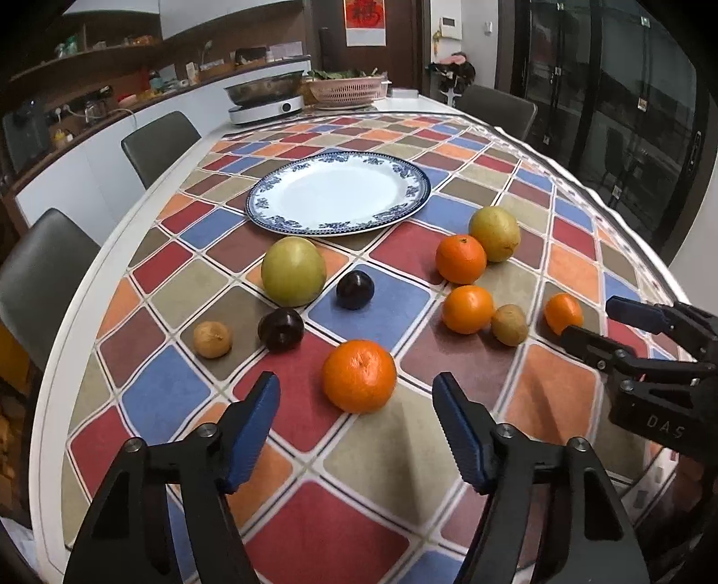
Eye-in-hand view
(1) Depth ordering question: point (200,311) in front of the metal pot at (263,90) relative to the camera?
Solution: yes
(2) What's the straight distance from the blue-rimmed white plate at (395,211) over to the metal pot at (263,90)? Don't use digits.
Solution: seven hundred millimetres
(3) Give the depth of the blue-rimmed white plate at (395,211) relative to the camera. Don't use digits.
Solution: two hundred fifty-eight millimetres
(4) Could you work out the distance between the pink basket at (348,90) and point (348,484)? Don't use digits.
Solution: eight hundred sixty millimetres
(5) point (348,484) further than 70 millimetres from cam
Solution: yes
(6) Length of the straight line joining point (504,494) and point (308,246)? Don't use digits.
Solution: one hundred seventy-nine millimetres
